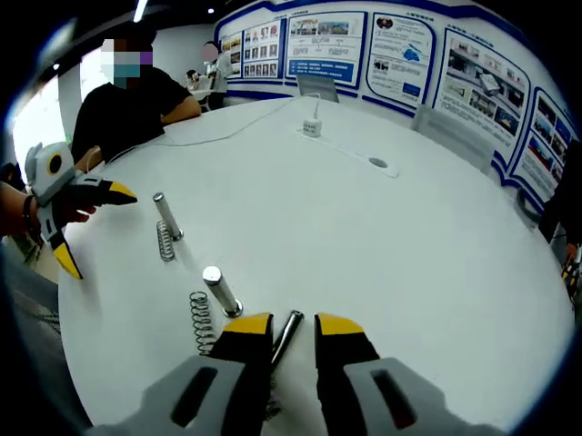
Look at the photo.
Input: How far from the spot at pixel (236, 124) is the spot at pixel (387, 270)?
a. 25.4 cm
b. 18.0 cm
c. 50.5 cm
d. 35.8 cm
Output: c
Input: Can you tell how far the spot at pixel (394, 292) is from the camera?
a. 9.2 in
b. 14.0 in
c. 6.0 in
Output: c
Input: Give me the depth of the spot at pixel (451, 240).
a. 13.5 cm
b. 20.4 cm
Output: b
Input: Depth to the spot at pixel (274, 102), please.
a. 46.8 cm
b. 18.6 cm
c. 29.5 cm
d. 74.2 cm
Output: d
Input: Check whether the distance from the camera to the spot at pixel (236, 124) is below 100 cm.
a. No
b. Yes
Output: b
